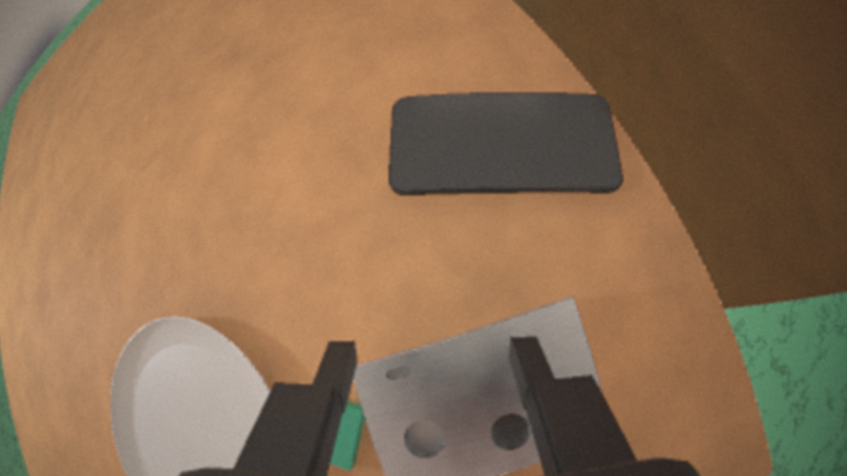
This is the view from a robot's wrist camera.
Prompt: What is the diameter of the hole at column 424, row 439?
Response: 1.9 cm

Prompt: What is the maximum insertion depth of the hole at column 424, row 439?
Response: 0.8 cm

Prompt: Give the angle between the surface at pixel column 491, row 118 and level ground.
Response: 0 deg

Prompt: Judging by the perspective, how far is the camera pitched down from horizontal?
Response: 75 deg

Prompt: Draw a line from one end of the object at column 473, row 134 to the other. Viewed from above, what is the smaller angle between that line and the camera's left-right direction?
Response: 1 deg

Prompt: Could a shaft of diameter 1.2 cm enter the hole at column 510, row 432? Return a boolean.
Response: true

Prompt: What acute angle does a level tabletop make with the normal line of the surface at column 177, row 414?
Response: 90 deg

